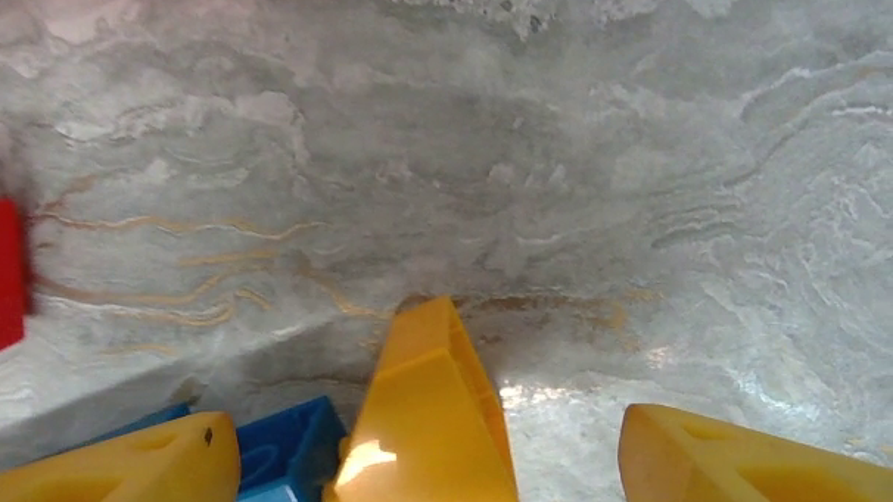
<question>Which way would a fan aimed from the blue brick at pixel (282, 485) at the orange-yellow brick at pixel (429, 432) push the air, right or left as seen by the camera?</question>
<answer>Right.</answer>
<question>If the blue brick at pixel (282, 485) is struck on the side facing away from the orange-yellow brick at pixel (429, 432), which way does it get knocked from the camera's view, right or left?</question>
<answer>Right.</answer>
